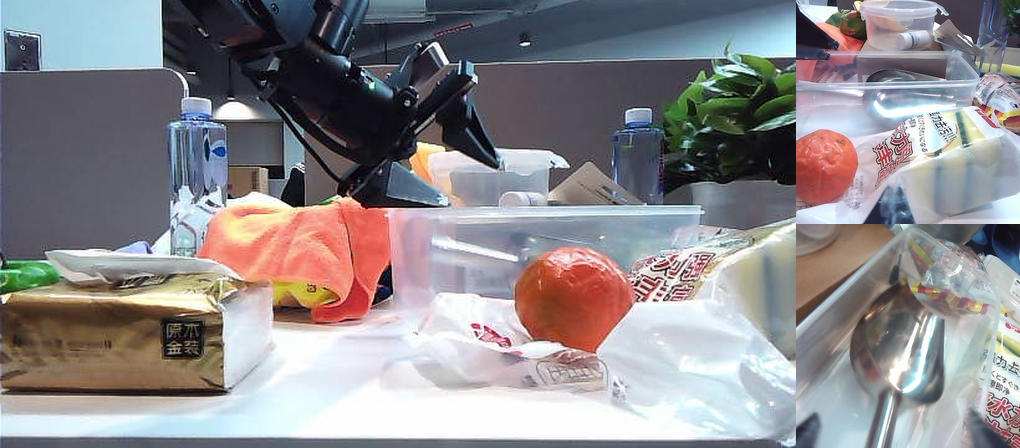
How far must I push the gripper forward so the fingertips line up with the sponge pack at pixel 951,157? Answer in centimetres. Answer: 9.2
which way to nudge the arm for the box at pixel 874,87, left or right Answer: left
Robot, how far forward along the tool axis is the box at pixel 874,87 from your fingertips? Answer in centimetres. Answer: 21.3
